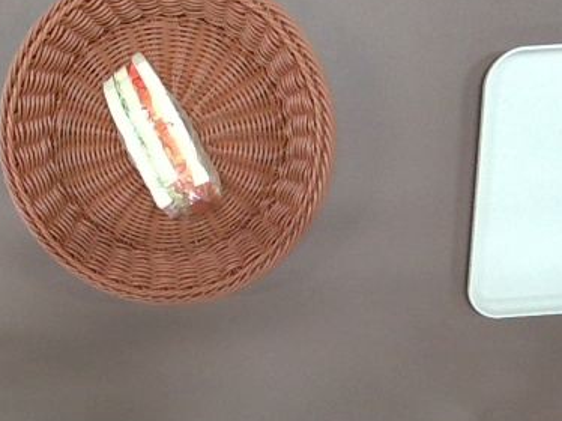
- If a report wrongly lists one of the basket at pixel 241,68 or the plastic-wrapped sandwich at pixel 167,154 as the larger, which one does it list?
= the plastic-wrapped sandwich
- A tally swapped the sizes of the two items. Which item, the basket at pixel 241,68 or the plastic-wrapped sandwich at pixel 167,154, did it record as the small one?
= the basket
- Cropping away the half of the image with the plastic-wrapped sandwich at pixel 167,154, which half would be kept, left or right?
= right
